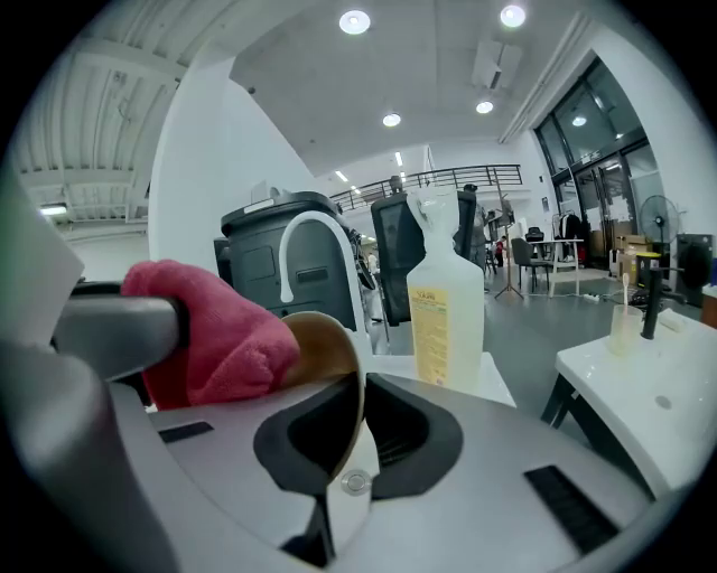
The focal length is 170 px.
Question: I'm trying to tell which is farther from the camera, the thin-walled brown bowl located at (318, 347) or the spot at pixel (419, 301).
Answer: The spot at pixel (419, 301).

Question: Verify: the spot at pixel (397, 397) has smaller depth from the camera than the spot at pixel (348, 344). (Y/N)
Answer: Y.

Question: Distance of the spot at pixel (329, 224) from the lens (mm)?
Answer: ~275mm.

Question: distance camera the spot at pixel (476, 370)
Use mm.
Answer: ~211mm.

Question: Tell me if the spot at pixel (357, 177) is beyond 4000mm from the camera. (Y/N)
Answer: Y.

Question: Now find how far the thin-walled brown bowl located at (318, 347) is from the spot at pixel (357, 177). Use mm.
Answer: ~6440mm.

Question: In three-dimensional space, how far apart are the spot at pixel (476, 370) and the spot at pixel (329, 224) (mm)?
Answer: ~331mm.

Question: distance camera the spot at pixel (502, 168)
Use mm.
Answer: ~3968mm.

